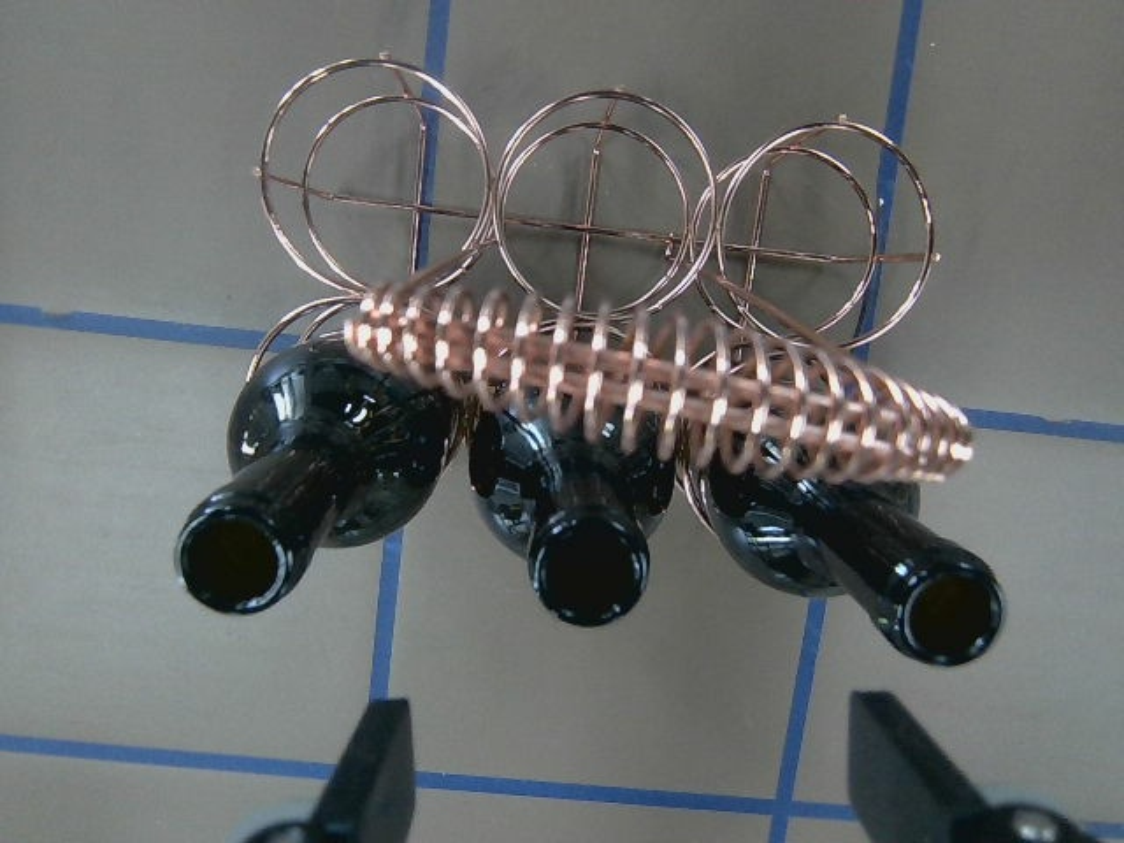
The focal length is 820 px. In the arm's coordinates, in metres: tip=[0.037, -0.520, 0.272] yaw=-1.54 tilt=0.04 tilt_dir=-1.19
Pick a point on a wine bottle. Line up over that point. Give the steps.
Wine bottle: at (338, 446)
Where the gripper would land: (568, 478)
Offset right in the image ~ -0.076 m
Offset up in the image ~ 0.043 m
Image right, in the arm's axes = (cos(yaw), sin(yaw)) = (cos(-1.54), sin(-1.54)) = (0.031, -1.000)
Image up, in the arm's axes = (-sin(yaw), cos(yaw)) = (1.000, 0.031)
Move = offset right * image right + offset up * image up = -0.076 * (0.031, -1.000) + 0.043 * (1.000, 0.031) = (0.041, 0.077) m
Target = tip + move = (0.037, -0.520) + (0.041, 0.077) = (0.078, -0.443) m
Distance to move = sqrt(0.041**2 + 0.077**2) = 0.087 m
Lined up before moving (within 0.02 m)? 0.087 >= 0.02, so no
